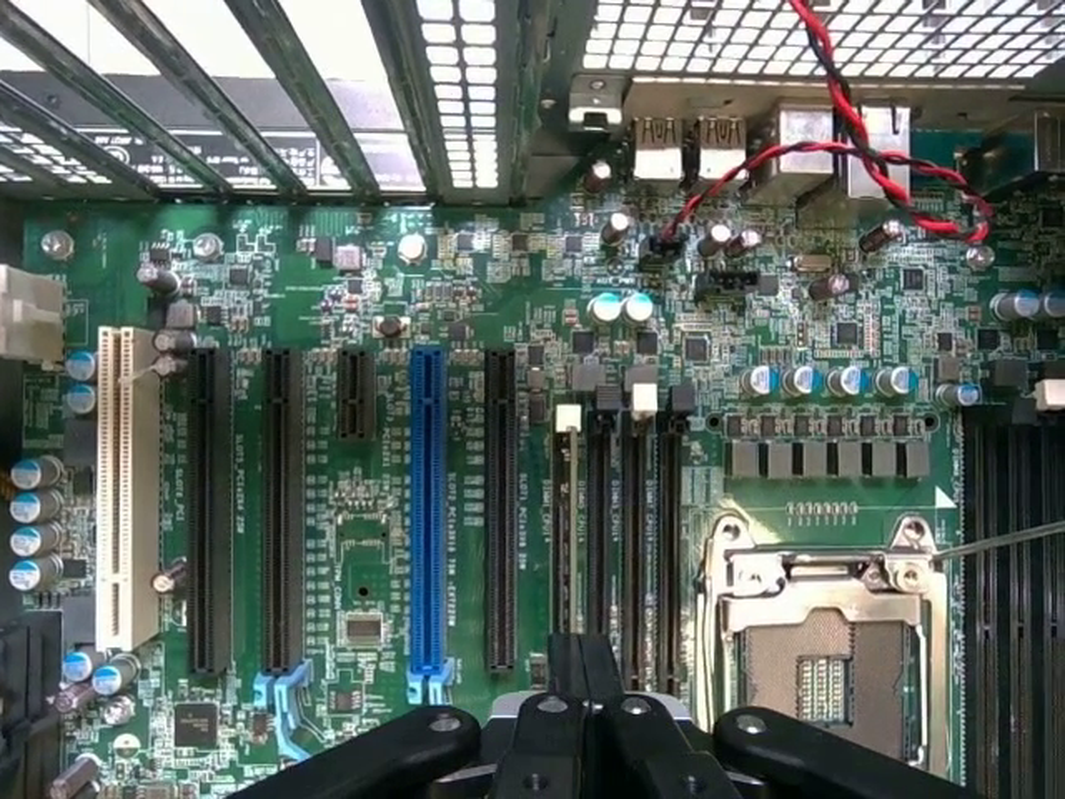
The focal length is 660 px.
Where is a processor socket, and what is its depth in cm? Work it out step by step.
Location: (829, 640)
Opposite edges: (703, 642), (948, 645)
Size in pixels = √((948 - 703)² + (645 - 642)²) = 245 px
Real size ≈ 7.5 cm
Distance from the camera = focal length × real size / size in pixels = 660 × 7.5 / 245 = 20.2 cm
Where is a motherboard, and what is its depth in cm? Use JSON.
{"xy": [350, 453], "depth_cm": 19.0}
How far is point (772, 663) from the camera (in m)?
0.192
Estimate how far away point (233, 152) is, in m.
0.190
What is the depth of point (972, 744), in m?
0.196
